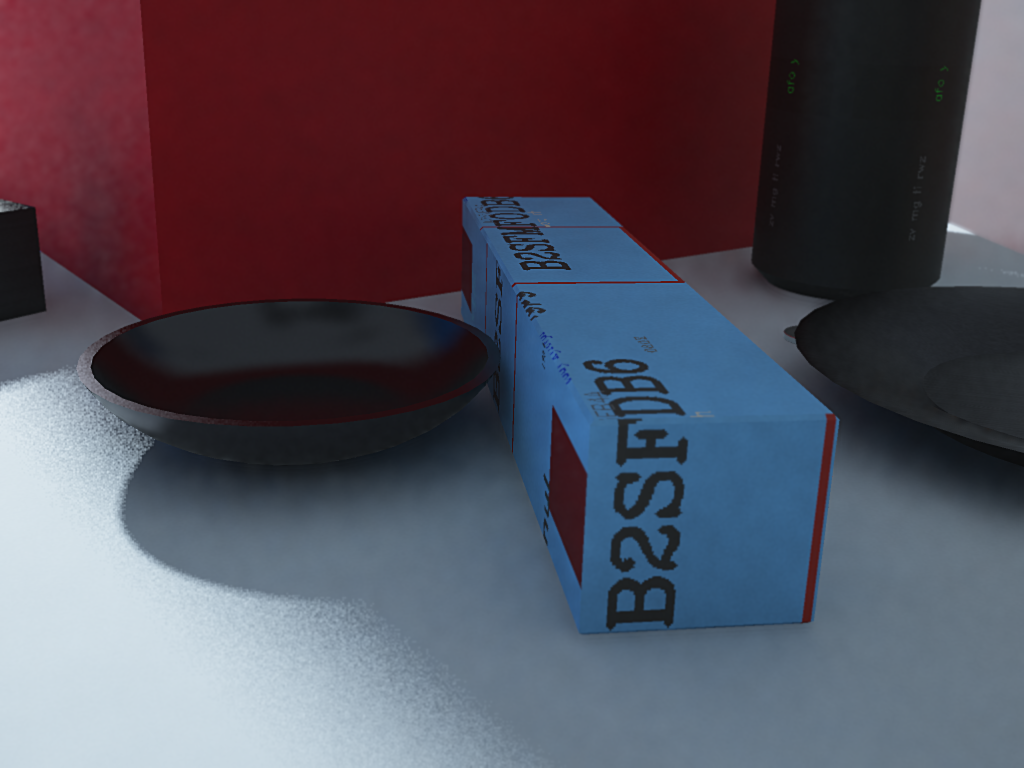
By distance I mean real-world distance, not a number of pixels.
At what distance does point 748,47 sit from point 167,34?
0.769ft

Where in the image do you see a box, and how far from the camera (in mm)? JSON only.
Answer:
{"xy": [645, 426], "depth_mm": 187}

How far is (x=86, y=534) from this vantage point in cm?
22.9

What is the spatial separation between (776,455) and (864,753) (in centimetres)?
4.8

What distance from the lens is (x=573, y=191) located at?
431mm

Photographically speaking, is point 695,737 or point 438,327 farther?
point 438,327

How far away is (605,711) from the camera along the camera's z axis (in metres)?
0.178

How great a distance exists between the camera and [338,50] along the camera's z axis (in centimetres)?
36.0

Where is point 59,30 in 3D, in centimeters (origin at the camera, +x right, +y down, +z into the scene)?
(-14.8, -11.6, 38.5)

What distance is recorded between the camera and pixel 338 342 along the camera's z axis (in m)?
0.318

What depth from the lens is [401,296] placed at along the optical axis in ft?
1.310

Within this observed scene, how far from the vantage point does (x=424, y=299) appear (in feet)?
1.317

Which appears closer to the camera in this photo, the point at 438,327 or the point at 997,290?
the point at 438,327

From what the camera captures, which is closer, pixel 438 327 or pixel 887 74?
pixel 438 327

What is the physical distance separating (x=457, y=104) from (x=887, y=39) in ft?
0.462

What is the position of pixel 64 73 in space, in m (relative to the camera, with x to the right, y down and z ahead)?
(-0.148, -0.103, 0.389)

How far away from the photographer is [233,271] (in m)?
0.360

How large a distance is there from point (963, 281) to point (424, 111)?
0.216 meters
